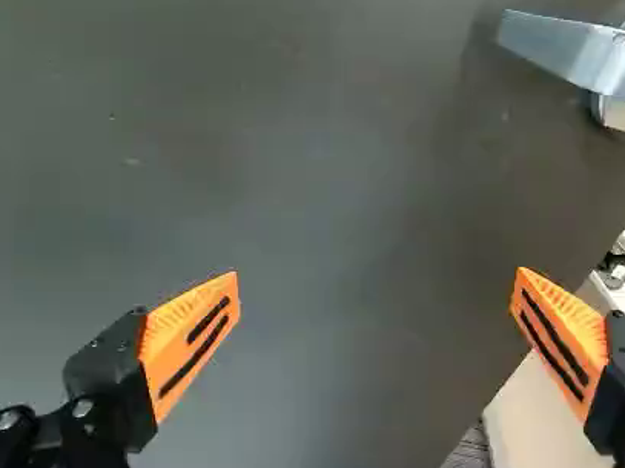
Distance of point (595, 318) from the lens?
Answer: Approximately 12.6 centimeters.
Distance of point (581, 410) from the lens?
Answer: Approximately 11.9 centimeters.
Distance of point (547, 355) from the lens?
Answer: Approximately 14.3 centimeters.
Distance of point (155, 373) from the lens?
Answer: Approximately 13.6 centimeters.
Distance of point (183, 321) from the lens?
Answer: Approximately 15.1 centimeters.
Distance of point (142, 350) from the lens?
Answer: Approximately 13.5 centimeters.
